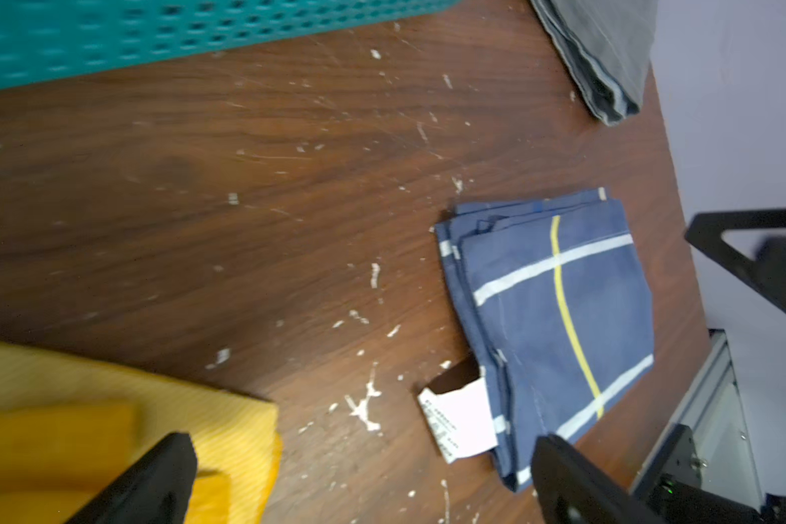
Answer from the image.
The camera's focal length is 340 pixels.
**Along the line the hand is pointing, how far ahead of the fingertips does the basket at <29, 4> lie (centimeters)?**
3 centimeters

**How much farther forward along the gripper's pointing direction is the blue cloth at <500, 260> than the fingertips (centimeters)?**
13 centimeters

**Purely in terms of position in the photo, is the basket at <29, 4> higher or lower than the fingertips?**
higher

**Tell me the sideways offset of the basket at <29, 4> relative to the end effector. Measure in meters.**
0.08 meters to the left

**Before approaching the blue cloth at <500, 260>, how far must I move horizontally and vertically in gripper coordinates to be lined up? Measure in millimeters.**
90 millimeters to the right, 27 millimeters down

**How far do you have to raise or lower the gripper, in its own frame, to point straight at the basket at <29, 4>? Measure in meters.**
0.10 meters up

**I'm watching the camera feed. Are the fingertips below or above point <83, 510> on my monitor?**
above

